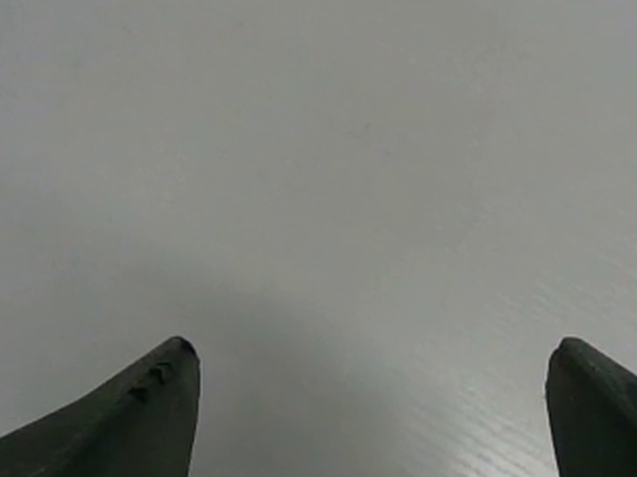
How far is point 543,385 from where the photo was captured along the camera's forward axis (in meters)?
0.293

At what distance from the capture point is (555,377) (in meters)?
0.140

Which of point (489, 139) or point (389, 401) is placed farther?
point (489, 139)

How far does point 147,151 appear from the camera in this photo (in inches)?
12.79

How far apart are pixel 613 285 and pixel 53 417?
9.66 inches

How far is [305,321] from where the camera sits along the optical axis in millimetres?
304

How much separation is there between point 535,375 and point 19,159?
0.728 ft

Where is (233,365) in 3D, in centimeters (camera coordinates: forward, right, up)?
(30.1, -3.2, -4.8)

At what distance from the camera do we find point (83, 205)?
32.1cm

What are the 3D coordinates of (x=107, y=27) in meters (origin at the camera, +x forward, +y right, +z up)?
(0.340, -0.089, 0.089)

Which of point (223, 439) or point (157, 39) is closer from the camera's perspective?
point (223, 439)

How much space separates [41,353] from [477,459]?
169 mm

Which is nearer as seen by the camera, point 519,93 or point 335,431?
point 335,431

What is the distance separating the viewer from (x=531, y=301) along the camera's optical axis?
0.987ft

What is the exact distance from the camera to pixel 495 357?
11.67 inches

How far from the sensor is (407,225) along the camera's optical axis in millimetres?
311

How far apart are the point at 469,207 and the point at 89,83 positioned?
165mm

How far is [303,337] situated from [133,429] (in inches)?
7.60

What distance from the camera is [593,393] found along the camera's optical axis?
113 mm

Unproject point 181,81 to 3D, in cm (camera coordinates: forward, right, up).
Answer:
(33.2, -5.6, 6.5)
